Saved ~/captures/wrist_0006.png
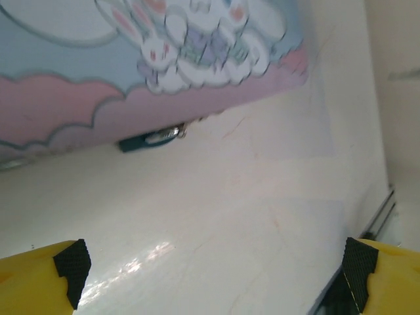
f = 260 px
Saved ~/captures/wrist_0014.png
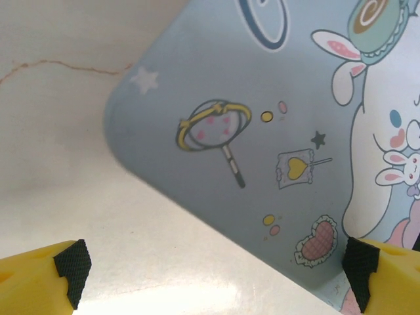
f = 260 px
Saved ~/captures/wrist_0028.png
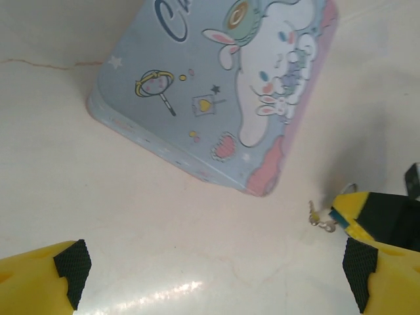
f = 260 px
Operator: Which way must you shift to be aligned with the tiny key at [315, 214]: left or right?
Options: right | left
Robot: right
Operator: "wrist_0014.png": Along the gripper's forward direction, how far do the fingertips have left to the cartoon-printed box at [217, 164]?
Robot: 0.9 centimeters.
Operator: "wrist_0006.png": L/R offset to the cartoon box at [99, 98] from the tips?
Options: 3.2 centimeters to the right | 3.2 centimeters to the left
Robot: 3.2 centimeters to the left
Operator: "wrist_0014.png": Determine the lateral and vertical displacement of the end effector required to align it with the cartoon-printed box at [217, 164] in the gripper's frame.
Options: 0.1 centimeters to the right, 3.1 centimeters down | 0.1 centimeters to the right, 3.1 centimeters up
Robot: 0.1 centimeters to the right, 3.1 centimeters up
